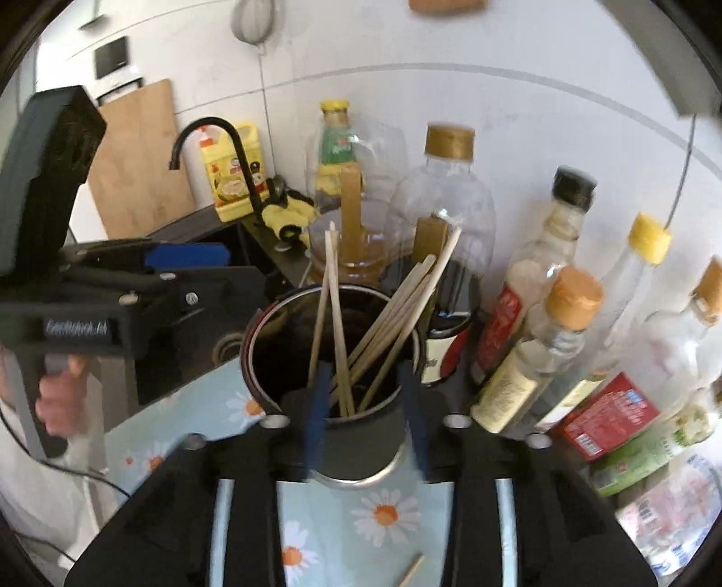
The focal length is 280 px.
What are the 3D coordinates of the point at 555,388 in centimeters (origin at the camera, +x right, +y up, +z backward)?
(16.5, -7.4, -18.4)

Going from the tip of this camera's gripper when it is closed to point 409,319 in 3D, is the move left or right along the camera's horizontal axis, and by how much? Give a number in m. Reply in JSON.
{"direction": "right", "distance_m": 0.026}

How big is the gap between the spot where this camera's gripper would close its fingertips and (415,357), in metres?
0.03

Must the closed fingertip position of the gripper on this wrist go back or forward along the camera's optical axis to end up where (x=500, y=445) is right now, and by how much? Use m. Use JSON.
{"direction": "back", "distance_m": 0.062}

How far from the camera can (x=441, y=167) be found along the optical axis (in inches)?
6.69

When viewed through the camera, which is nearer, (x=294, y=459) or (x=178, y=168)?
(x=294, y=459)

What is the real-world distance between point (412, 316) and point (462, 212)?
8.3 centimetres

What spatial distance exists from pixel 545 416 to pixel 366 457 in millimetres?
174

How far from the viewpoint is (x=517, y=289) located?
191mm

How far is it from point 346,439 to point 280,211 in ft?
1.79

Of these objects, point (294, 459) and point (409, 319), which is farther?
point (409, 319)

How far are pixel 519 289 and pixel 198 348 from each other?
655 mm

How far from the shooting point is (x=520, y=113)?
170 millimetres

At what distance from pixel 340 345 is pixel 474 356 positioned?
0.588ft

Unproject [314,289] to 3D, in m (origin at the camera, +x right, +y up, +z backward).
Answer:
(-0.031, 0.007, -0.188)

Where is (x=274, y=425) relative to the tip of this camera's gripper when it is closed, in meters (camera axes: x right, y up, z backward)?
(-0.028, -0.003, 0.051)

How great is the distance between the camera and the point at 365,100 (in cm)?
30.6

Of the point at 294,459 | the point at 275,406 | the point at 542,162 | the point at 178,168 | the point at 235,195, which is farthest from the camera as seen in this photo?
the point at 235,195

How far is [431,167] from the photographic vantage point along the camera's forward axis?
0.573ft

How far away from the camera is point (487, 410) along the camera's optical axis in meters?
0.21

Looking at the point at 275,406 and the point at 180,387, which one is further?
the point at 180,387

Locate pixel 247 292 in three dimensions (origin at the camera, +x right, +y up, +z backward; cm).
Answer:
(-5.2, 0.4, -12.2)

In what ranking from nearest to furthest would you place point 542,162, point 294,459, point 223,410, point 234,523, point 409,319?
point 234,523, point 294,459, point 409,319, point 542,162, point 223,410

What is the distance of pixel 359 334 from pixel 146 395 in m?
0.35

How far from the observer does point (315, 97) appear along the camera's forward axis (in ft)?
1.27

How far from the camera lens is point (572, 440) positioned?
0.19 metres

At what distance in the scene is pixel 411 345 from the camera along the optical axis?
0.16 meters
